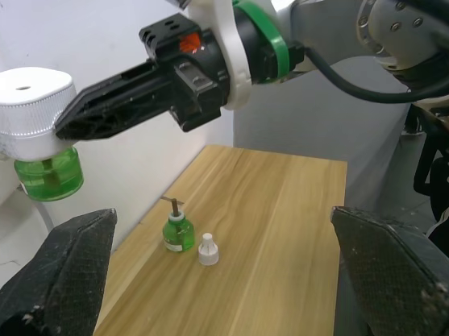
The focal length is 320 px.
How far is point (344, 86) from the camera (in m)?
0.198
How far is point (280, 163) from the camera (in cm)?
62.1
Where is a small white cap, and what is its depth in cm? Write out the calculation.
Position in the image: (209, 252)
Edges: (197, 250), (217, 248)
Size in the image = √((217 - 197)² + (250 - 248)²) = 20 px
Real size ≈ 2.6 cm
Depth = focal length · real size / size in the image = 320 · 2.6 / 20 = 41.6 cm
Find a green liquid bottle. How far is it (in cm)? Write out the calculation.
Position in the image: (48, 176)
Edges: (22, 184), (81, 169)
Size in the image = √((81 - 22)² + (184 - 169)²) = 61 px
Real size ≈ 3.7 cm
Depth = focal length · real size / size in the image = 320 · 3.7 / 61 = 19.4 cm
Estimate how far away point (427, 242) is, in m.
0.071
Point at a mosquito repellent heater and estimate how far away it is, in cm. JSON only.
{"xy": [22, 101], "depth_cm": 16.7}
